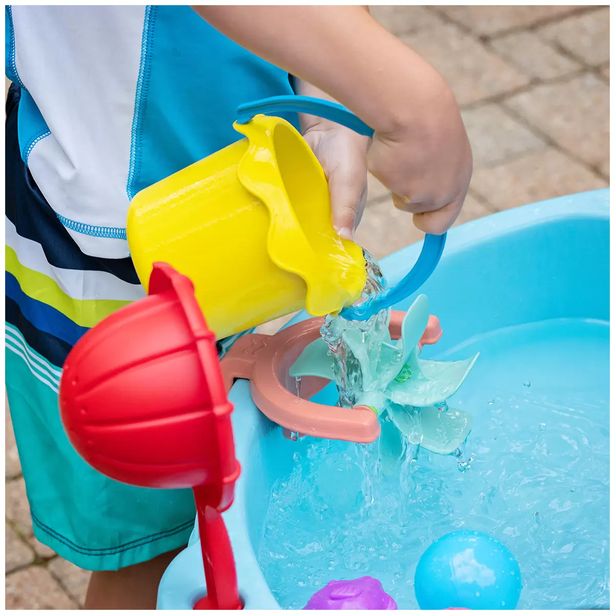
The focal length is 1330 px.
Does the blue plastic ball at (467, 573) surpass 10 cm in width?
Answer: No
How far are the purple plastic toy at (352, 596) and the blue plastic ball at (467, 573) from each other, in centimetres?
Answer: My estimate is 6.0 cm.
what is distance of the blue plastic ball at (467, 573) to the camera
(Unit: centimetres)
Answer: Somewhere near 67.8 cm.
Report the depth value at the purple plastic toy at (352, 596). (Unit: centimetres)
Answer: That's 67.8 cm.
